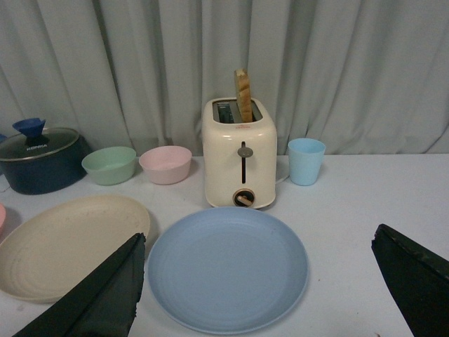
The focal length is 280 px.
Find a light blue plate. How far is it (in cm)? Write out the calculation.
Pixel: (228, 268)
Edge pixels: (148, 270), (307, 270)
Apparent size = 307 - 148 = 159 px
True size ≈ 21.8 cm
Depth = focal length * true size / apparent size = 280 * 21.8 / 159 = 38.4 cm
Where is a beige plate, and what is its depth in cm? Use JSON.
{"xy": [53, 249], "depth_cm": 44.8}
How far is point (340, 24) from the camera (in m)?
0.534
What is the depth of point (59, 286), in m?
0.389
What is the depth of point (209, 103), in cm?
60.3
